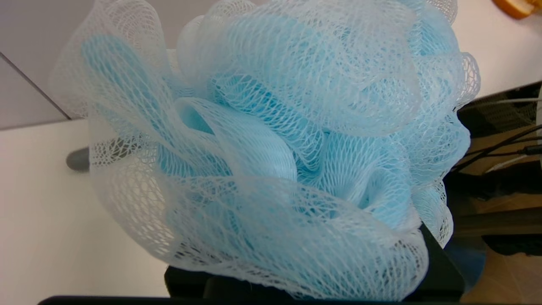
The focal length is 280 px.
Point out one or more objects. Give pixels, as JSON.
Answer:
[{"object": "pouf", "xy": [271, 140]}]

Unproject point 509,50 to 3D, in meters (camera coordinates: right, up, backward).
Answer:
(0.534, 0.235, -0.616)

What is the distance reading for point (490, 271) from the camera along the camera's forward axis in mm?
1206

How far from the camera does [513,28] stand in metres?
0.650

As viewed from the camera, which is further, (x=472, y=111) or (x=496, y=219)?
(x=472, y=111)

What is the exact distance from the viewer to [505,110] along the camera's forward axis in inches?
37.07

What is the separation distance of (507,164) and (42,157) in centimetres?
139.3

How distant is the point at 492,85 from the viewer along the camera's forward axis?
1.828ft

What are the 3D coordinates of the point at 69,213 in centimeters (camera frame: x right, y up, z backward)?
(-23.3, -6.7, -31.0)

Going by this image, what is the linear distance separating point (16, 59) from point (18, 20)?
1.89 inches

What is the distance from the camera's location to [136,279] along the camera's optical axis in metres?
0.305

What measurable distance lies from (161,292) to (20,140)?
0.803 feet

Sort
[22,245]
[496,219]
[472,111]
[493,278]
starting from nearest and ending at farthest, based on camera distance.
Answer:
[22,245]
[496,219]
[472,111]
[493,278]

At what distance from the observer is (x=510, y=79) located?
578 millimetres

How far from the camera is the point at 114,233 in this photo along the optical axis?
31.4cm

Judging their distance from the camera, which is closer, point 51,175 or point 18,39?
point 18,39

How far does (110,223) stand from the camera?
0.316 metres

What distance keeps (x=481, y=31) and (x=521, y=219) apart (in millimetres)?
554
